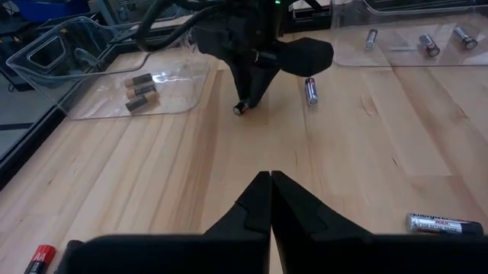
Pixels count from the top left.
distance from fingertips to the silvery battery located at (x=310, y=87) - 264 millimetres
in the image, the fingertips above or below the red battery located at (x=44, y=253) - above
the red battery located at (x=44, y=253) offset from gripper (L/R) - left 199 millimetres
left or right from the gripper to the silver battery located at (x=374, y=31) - right
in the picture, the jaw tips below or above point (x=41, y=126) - below
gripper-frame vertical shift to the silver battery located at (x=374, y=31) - up 86 millimetres
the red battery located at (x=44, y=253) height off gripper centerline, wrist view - down 124 millimetres
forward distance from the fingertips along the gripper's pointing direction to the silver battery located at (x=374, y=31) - 359 millimetres
